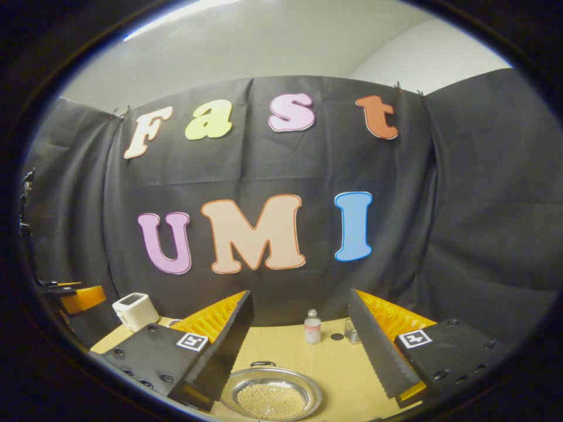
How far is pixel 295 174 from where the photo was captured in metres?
0.686

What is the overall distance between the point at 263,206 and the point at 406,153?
700mm

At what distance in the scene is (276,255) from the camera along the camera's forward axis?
691 millimetres

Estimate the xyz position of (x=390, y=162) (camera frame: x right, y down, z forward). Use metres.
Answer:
(0.477, -0.253, 0.710)

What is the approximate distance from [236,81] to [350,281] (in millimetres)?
1169

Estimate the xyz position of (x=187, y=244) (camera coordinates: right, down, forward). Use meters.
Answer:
(-0.377, 0.147, 0.671)

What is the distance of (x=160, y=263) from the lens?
662 millimetres

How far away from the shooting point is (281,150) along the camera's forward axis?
2.229ft

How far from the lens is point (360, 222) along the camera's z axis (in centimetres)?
70.6

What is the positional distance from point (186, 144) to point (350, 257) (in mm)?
861

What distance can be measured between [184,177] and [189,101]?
0.428 meters

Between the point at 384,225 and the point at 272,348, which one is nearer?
the point at 272,348

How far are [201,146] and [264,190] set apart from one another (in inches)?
13.13

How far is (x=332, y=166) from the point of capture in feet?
2.263

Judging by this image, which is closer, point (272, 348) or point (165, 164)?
point (272, 348)

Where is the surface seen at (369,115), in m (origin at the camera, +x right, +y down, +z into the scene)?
(0.388, -0.504, 0.687)

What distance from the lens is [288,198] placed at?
2.250 feet

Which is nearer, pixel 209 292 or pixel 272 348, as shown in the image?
pixel 272 348

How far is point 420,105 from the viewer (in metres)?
0.669

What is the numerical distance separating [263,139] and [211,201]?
32.8cm

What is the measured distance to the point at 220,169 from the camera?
2.214ft
